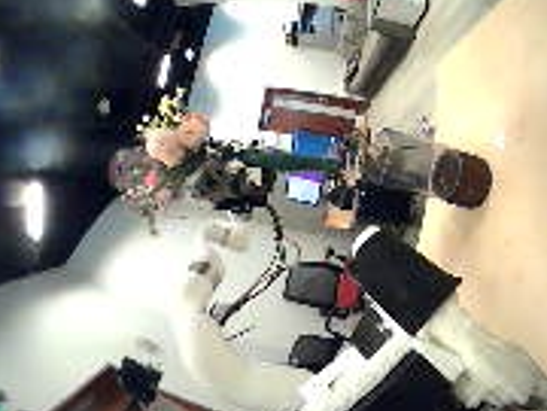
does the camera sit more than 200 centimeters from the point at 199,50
Yes
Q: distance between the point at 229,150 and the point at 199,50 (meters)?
A straight line from the point at 229,150 to the point at 199,50 would be 5.042 meters long.
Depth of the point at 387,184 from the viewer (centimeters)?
From the viewpoint of this photo, the point at 387,184 is 43.6 centimeters away.
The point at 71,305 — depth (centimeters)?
The z-distance from the camera to the point at 71,305 is 145.7 centimeters.
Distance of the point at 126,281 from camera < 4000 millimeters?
Yes
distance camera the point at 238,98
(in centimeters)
The distance from the camera to the point at 238,98 is 411.1 centimeters.
